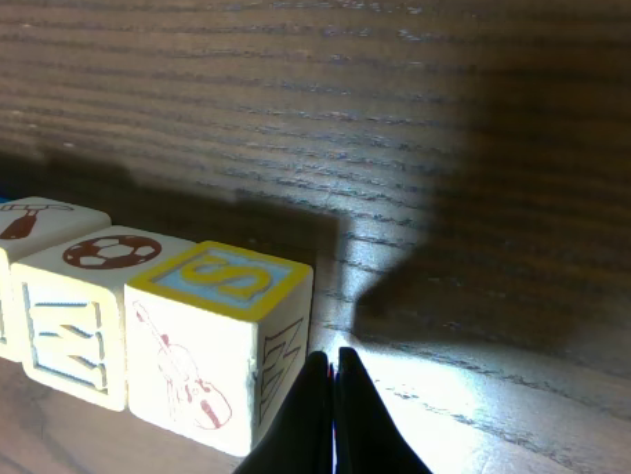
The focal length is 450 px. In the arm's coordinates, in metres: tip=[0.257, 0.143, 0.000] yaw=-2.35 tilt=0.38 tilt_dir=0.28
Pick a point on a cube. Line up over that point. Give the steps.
Cube: at (220, 301)
Where the gripper would land: (343, 355)
Gap right in the image ≈ -0.015 m
Gap up in the image ≈ 0.023 m
Image right, in the arm's axes = (cos(yaw), sin(yaw)) = (cos(-2.35), sin(-2.35)) = (-0.703, -0.711)
Image up, in the arm's axes = (-sin(yaw), cos(yaw)) = (0.711, -0.703)
Move = gap right × image right + gap up × image up = -0.015 × (-0.703, -0.711) + 0.023 × (0.711, -0.703) = (0.027, -0.006) m
Goal = tip + move = (0.257, 0.143) + (0.027, -0.006) = (0.284, 0.137) m
Distance to move = √(0.027² + (-0.006)²) = 0.028 m
Lined up to begin with (within 0.02 m)? 0.028 ≥ 0.02, so no
